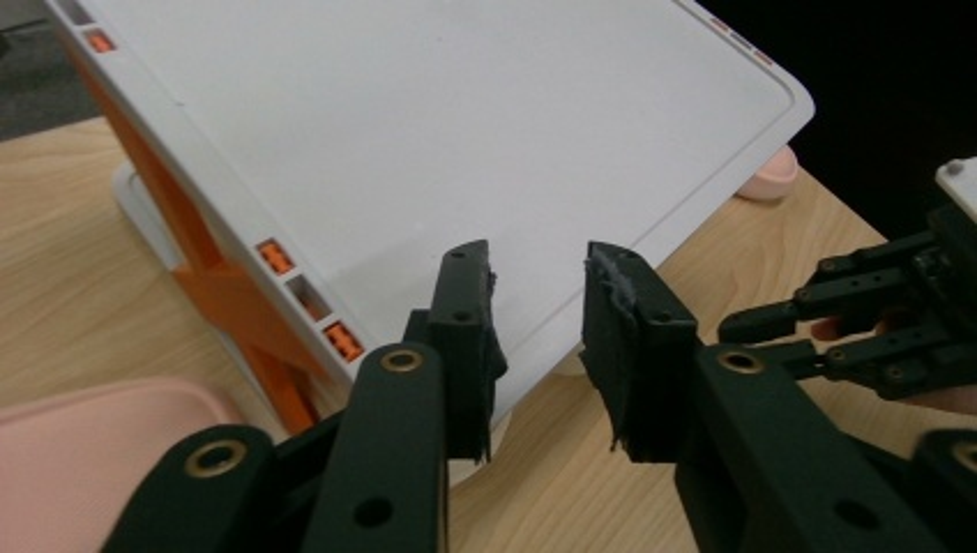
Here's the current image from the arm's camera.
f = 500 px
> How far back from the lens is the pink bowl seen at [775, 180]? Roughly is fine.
about 44 cm
